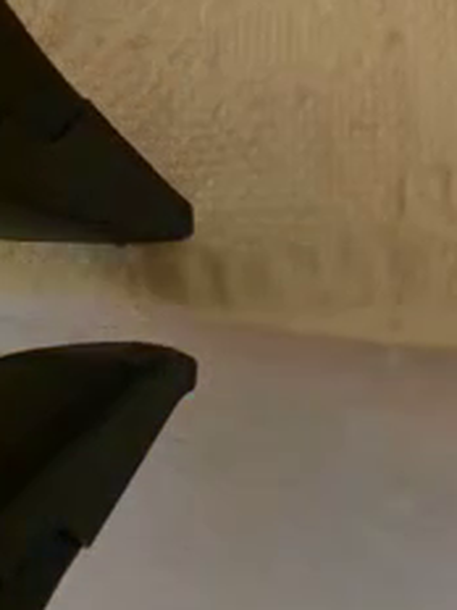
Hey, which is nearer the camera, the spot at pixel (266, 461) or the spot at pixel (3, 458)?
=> the spot at pixel (3, 458)
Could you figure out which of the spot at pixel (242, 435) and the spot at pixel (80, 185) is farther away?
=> the spot at pixel (242, 435)
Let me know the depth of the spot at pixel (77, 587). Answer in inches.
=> 6 inches
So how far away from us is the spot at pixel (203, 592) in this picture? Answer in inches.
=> 6 inches
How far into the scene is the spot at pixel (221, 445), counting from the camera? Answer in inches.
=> 6 inches
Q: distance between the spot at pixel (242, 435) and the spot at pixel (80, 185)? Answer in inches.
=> 3 inches
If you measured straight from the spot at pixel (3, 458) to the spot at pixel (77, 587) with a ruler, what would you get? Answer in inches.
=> 4 inches
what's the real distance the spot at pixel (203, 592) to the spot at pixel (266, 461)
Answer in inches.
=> 1 inch
